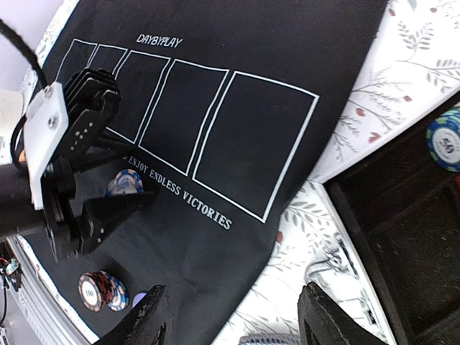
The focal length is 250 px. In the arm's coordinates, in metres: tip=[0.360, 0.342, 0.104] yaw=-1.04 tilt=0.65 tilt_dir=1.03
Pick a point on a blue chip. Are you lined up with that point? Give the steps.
Blue chip: pixel (443, 132)
Spot straight below the gripper: (272, 255)
Gap right in the image ≈ 0.128 m
Gap up in the image ≈ 0.078 m
Image right, in the arm's axes = (cos(yaw), sin(yaw)) = (cos(-1.04), sin(-1.04)) = (0.506, -0.862)
Image up, in the arm's axes = (-sin(yaw), cos(yaw)) = (0.862, 0.506)
Move = gap right · image right + gap up · image up = 0.128 · (0.506, -0.862) + 0.078 · (0.862, 0.506) = (0.132, -0.071) m
Target = tip + move = (0.360, 0.342) + (0.132, -0.071) = (0.492, 0.271) m
Length of the move = √(0.132² + (-0.071)²) = 0.150 m
Lined up (within 0.02 m)? 0.150 ≥ 0.02, so no
